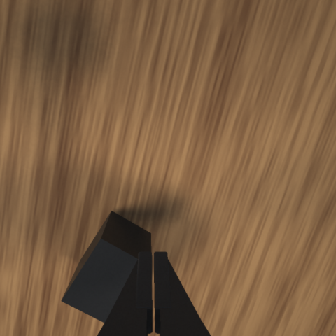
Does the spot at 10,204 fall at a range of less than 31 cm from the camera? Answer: Yes
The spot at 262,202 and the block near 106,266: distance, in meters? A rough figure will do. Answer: 0.12 m
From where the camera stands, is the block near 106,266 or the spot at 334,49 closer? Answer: The block near 106,266
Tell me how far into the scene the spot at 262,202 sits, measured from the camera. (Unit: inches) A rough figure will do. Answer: 7 in
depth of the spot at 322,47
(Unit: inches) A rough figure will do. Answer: 7 in
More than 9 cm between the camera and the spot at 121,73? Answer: Yes
